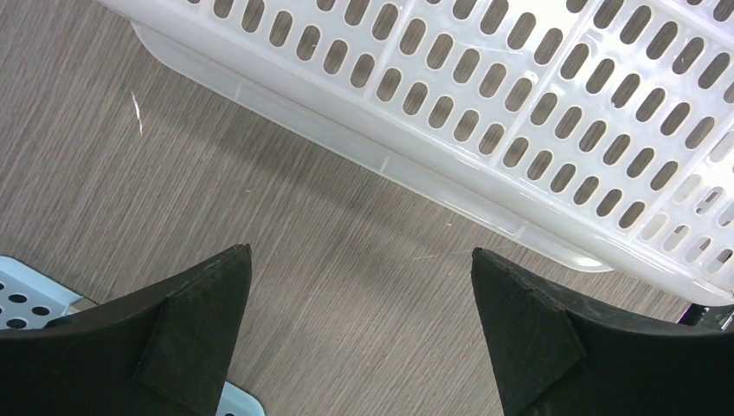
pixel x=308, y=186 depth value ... 23.3 centimetres
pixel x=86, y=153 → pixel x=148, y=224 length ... 5.6 centimetres
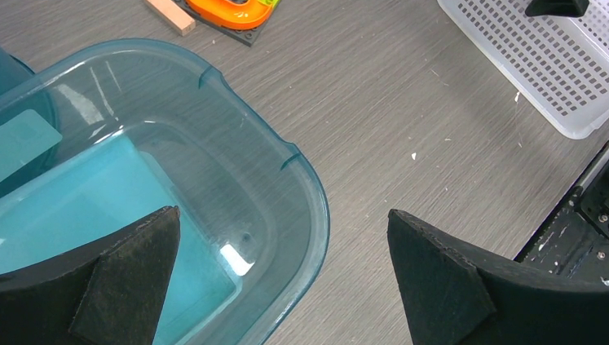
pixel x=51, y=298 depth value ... 6.7 centimetres
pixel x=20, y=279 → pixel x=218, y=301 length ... 25.1 centimetres
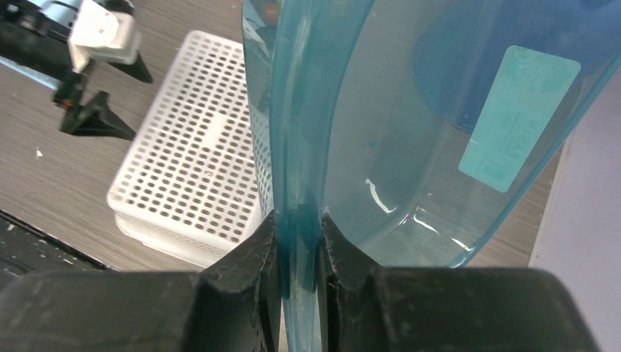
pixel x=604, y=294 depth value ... 38.9 centimetres
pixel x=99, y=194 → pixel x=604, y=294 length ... 71.5 centimetres
